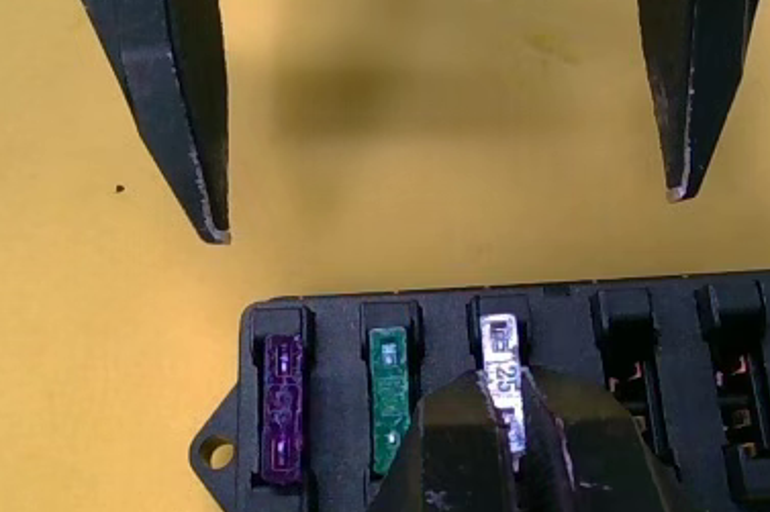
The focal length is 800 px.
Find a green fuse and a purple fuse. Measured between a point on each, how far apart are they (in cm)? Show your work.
Green fuse: pixel (387, 400), depth ≈ 11.0 cm
Purple fuse: pixel (284, 421), depth ≈ 10.9 cm
Gap in the image plane ≈ 1.4 cm
Depth gap = 11.0 − 10.9 = 0.1 cm
Straight-line distance = √(gap in the image plane² + depth gap²) = √(1.4² + 0.1²) = 1.4 cm
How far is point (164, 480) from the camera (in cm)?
13.4
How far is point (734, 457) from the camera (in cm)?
10.8
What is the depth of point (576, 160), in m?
0.15
